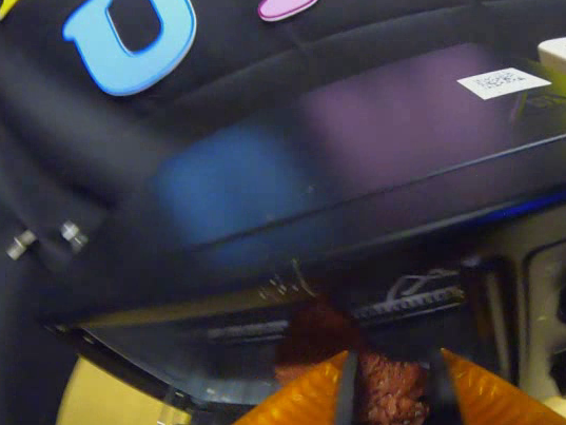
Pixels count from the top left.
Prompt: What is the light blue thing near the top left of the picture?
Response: It is a light blue, letter-like shape on the black backdrop.

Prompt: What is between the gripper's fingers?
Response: a rough reddish-brown object

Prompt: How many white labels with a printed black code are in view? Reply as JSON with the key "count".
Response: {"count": 1}

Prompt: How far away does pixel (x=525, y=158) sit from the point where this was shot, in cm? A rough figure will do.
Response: about 7cm

